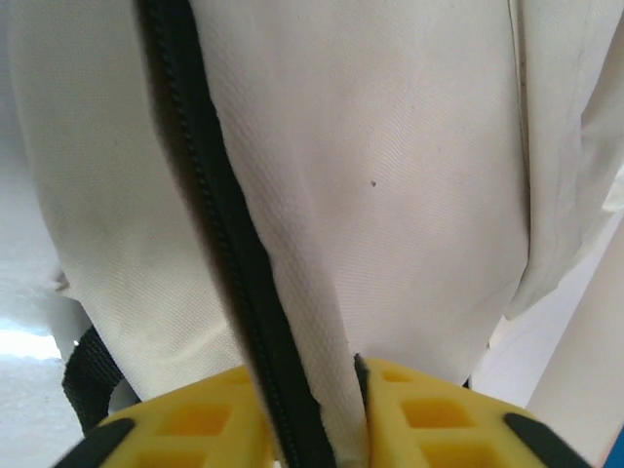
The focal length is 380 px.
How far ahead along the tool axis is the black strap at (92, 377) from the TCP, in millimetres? 20 millimetres ahead.
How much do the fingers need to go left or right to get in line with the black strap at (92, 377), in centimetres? Probably 7.2 centimetres to the left.
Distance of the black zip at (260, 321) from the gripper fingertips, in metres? Around 0.039 metres, I'd say.
